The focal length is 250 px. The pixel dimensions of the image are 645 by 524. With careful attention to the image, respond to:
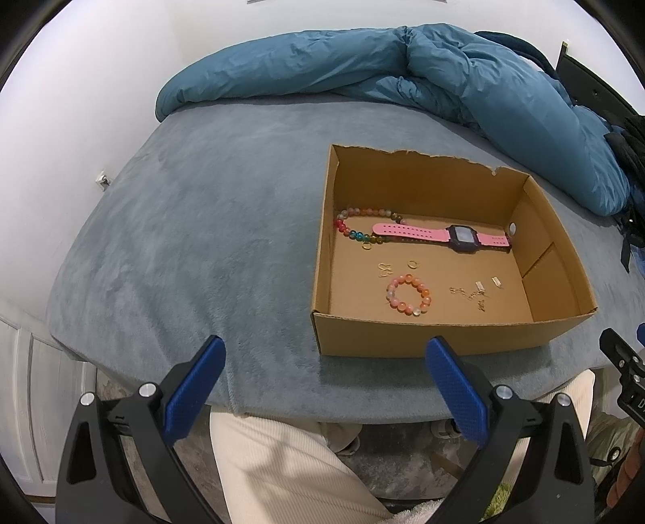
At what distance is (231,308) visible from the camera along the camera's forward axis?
276 millimetres

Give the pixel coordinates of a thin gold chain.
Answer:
(470,292)

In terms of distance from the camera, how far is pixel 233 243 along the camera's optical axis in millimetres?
328

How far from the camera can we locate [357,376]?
9.39 inches

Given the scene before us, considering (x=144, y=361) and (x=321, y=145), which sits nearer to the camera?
(x=144, y=361)

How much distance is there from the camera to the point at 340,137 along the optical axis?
0.466 meters

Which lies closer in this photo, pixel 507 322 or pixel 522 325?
pixel 522 325

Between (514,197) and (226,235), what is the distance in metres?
0.430

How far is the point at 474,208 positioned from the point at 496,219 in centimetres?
5.1

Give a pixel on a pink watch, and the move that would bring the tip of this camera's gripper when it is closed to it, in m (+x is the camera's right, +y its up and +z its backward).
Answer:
(444, 235), offset (0.166, 0.085, -0.178)

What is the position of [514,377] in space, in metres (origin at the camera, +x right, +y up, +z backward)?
(0.231, -0.126, -0.211)

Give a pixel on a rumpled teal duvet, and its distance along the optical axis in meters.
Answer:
[363, 61], 0.469 meters

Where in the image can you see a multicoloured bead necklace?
(355, 230)

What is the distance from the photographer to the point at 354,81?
1.752 feet

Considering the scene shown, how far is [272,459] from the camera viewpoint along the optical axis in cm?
22.7

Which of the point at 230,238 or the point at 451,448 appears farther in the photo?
the point at 451,448

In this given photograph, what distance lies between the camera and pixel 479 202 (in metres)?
0.298

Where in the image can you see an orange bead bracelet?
[408,294]

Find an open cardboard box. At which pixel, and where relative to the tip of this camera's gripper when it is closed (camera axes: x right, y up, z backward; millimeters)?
[383,337], offset (46, -14, -48)

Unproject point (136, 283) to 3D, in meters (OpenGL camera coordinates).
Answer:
(-0.273, -0.017, -0.291)

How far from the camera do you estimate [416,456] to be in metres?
0.567

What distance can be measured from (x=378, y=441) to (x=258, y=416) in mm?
547

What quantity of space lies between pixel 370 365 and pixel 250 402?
0.439ft
